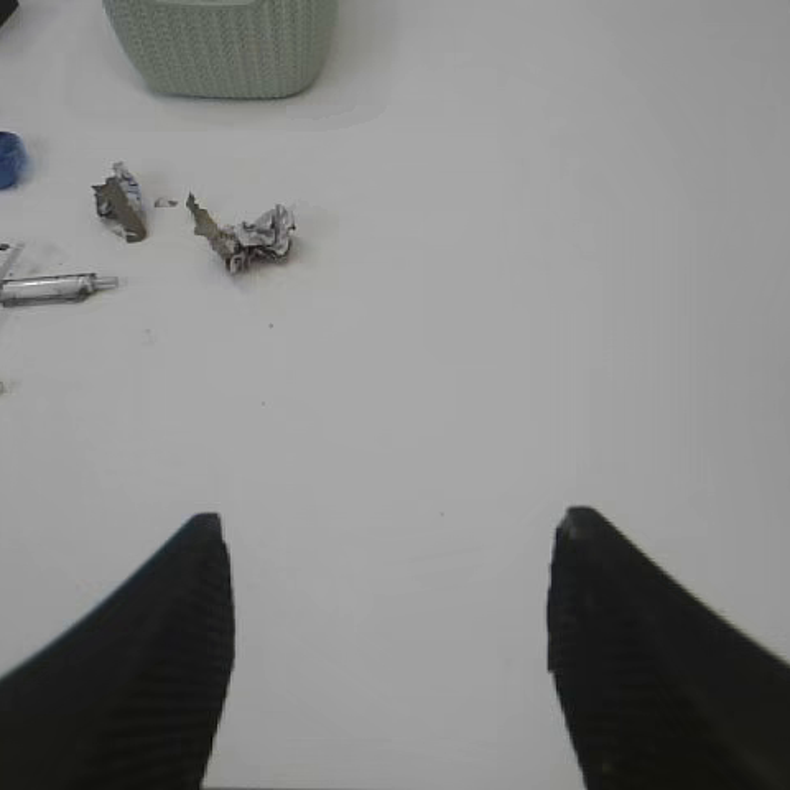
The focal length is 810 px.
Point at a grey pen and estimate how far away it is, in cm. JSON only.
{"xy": [65, 287], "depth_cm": 44.2}
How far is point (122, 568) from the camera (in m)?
0.354
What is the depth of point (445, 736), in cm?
31.6
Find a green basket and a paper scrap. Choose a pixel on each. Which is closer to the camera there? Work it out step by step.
Green basket: at (191, 48), depth ~ 52.0 cm
Paper scrap: at (119, 196), depth ~ 46.9 cm
Comparison: 46.9 < 52.0
Closer to the camera: paper scrap
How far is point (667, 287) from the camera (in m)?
0.462
